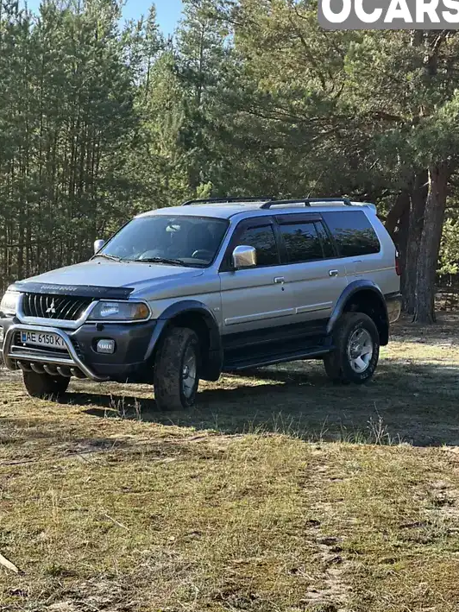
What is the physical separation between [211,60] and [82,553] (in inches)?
1385

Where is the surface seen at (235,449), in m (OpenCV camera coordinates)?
(0.04, 1.12, 6.60)

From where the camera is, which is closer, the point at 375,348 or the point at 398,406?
the point at 398,406

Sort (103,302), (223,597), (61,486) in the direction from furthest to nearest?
(103,302) → (61,486) → (223,597)

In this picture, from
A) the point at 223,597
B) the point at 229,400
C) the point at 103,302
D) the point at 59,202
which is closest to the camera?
the point at 223,597

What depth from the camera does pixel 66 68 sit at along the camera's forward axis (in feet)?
91.0

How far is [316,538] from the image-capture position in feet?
15.0

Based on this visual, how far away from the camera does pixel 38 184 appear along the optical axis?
87.9 ft

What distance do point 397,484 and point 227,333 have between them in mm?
3312

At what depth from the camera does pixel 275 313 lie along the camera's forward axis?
30.3ft

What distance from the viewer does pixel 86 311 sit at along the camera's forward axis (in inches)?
304

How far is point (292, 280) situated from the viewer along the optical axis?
9.44 m

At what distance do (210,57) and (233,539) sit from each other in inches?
1470

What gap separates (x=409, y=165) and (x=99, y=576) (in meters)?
16.7

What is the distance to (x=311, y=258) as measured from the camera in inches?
387

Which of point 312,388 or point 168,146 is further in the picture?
point 168,146

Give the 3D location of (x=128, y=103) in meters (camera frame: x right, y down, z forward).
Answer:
(-3.48, -7.02, 29.32)

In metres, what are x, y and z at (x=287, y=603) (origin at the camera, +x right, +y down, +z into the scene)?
(0.25, 1.30, 3.68)

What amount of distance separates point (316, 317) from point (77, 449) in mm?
4062

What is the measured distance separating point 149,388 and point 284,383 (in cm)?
178

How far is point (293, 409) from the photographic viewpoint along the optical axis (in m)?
8.53

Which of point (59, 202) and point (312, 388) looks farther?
point (59, 202)

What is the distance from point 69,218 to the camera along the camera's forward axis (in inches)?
1073
